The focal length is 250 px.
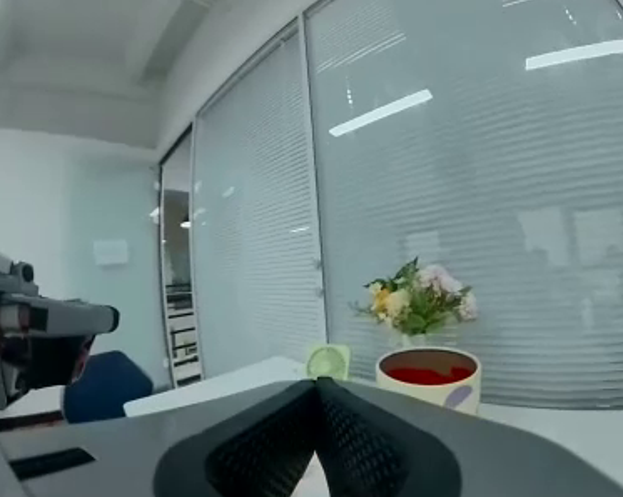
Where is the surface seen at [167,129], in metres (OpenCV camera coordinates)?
(-1.360, -1.134, 2.096)

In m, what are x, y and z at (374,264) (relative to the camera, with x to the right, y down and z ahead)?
(0.195, 0.049, 0.761)

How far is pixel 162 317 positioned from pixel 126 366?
50.29 inches

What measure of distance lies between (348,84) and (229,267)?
1017 mm

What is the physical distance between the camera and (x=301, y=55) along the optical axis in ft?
3.168

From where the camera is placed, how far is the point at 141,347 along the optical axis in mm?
1987

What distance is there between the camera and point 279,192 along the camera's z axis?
105.3 cm

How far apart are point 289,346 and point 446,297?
27.48 inches

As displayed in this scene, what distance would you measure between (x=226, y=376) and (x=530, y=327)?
3.088 ft

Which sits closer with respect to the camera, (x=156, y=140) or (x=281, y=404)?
(x=281, y=404)

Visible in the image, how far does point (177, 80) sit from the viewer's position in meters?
2.057

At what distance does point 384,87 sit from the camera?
0.736m

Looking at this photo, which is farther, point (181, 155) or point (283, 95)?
point (181, 155)

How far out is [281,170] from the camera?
1.052m

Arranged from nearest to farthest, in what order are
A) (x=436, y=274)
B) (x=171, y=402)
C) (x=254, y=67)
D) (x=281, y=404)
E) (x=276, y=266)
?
1. (x=281, y=404)
2. (x=436, y=274)
3. (x=171, y=402)
4. (x=276, y=266)
5. (x=254, y=67)

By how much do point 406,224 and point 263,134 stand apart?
2.725 ft

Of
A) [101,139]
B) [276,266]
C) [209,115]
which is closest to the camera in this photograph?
[276,266]

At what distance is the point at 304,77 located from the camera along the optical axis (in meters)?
0.946

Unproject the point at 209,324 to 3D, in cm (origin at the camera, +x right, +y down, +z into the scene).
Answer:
(-62.9, 46.6, 146.2)

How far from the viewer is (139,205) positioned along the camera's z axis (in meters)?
2.135

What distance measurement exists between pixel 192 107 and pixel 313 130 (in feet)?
4.508

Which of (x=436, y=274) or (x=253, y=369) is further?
(x=253, y=369)

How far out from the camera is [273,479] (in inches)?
2.81
